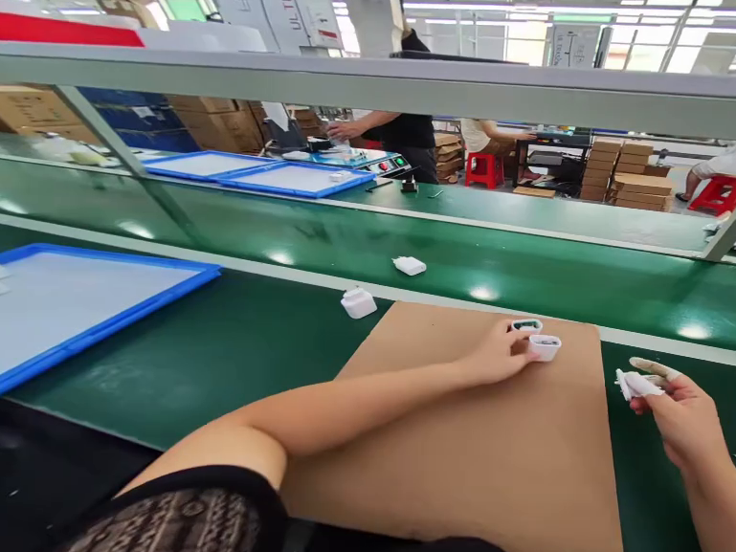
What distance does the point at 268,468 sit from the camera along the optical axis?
11.39 inches

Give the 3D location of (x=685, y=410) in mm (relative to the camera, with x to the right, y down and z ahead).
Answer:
(294, 180, 193)

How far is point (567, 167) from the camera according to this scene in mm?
2546

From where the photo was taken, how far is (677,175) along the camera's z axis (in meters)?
2.179

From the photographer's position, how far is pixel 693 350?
31.7cm

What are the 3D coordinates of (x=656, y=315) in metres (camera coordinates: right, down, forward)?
(0.816, 0.156, 0.643)

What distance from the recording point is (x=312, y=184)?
4.336 feet

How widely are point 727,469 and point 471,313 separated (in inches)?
16.76

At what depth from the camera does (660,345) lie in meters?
0.346

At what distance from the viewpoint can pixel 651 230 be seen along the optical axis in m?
0.697

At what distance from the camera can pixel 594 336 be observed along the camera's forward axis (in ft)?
1.303

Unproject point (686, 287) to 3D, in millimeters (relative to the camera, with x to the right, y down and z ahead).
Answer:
(818, 35, 548)

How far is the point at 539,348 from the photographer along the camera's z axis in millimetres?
370

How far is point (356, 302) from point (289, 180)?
3.313 feet
